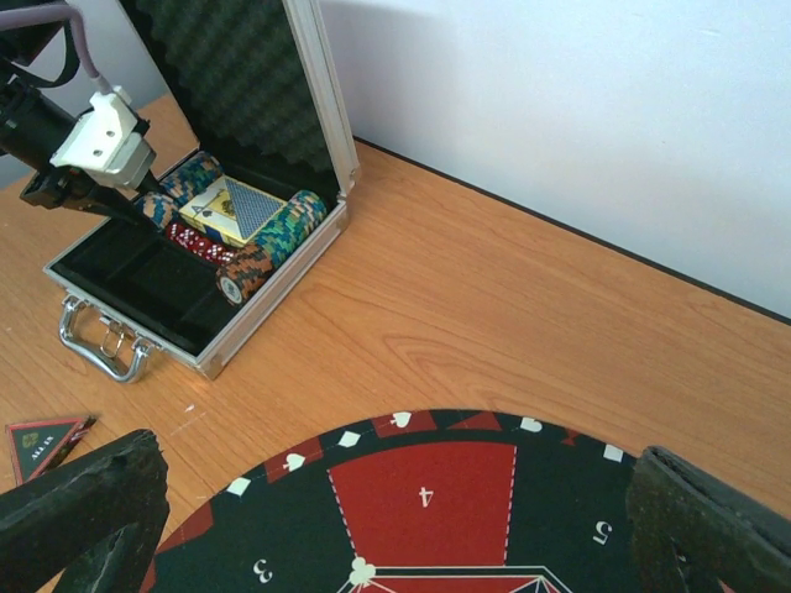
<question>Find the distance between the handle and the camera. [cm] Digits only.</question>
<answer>40.3</answer>
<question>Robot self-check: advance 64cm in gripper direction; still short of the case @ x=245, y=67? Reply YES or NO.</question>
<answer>NO</answer>
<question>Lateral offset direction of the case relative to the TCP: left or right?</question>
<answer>left</answer>
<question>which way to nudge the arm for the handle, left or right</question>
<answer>left</answer>
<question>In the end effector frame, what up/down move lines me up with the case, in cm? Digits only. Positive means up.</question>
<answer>+5.5</answer>
